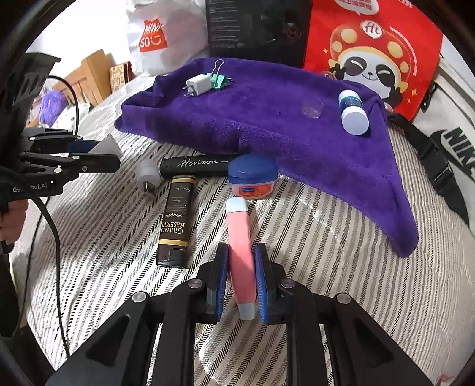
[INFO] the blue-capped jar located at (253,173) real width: 34 mm
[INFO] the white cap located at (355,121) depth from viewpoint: 172 mm
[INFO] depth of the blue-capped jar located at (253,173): 120 mm
